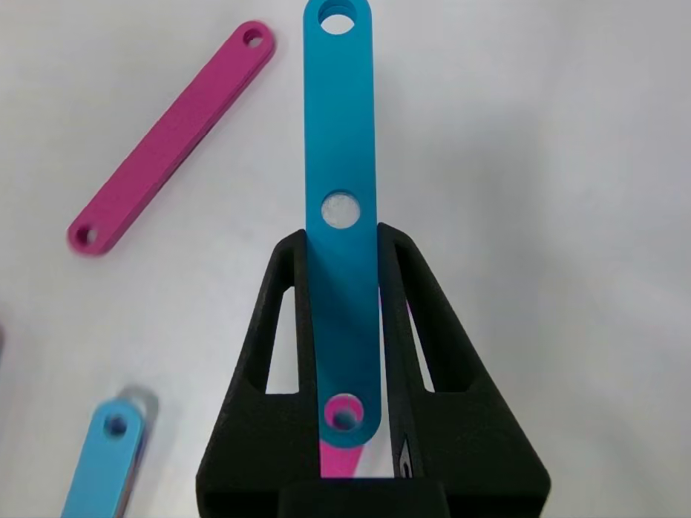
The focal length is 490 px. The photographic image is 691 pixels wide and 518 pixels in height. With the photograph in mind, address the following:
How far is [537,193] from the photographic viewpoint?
204mm

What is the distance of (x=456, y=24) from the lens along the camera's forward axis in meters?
0.22

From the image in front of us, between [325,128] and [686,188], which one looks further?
[686,188]

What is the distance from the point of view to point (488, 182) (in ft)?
0.67

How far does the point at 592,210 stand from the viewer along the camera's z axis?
20.3 cm

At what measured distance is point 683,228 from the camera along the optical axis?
0.20 m

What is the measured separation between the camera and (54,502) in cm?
18.2

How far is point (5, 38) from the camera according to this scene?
21.5 cm

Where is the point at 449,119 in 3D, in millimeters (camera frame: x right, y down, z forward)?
(43, -59, 209)

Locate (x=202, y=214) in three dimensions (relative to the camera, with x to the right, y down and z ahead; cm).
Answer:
(-6.1, -1.9, 20.2)

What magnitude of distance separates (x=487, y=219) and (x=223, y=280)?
11.1 centimetres

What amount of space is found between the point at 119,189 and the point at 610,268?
0.20 m

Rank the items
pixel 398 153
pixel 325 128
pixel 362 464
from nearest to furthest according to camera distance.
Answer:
pixel 325 128 < pixel 362 464 < pixel 398 153

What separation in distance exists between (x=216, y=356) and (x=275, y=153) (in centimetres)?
8.9

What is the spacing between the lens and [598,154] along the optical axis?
0.21 metres

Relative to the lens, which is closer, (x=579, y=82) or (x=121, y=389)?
(x=121, y=389)

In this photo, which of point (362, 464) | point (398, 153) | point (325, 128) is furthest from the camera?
point (398, 153)

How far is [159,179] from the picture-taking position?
19.6 centimetres

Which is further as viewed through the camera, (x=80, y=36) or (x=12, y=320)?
(x=80, y=36)

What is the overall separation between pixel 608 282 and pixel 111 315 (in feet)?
0.66

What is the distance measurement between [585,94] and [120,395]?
0.754ft

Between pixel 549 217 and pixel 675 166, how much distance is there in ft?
0.18

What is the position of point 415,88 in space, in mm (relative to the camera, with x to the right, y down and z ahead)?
(29, -73, 211)
